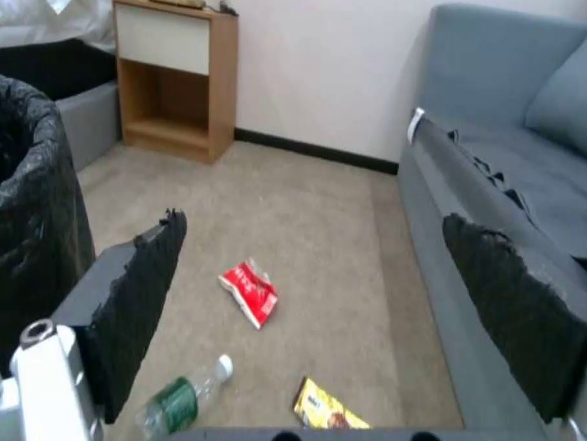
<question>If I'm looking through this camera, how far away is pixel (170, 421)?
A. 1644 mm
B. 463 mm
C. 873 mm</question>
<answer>B. 463 mm</answer>
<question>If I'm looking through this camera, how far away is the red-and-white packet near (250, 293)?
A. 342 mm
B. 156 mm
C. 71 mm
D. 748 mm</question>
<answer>D. 748 mm</answer>
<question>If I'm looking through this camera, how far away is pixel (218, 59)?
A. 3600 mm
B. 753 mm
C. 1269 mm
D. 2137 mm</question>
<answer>C. 1269 mm</answer>
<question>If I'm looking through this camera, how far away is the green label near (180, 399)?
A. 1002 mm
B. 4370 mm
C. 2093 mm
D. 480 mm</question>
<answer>D. 480 mm</answer>
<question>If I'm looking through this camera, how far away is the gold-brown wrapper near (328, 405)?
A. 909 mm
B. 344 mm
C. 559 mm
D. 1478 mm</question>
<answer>C. 559 mm</answer>
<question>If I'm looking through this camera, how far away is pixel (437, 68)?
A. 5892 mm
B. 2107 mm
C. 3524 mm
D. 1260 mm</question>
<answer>D. 1260 mm</answer>
